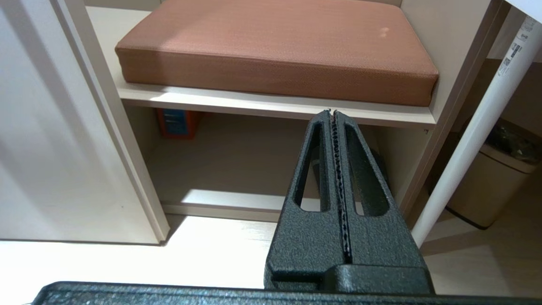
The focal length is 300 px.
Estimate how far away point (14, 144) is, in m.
0.597
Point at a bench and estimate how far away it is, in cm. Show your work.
Pixel: (282, 46)
Edge pixels: (130, 31), (429, 56)
Size in the image = sqrt((429 - 130)^2 + (56 - 31)^2) = 300 px
Real size ≈ 67.6 cm
Depth = focal length * real size / size in the image = 300 * 67.6 / 300 = 67.6 cm
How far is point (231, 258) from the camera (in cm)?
83.5
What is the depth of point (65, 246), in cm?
82.4
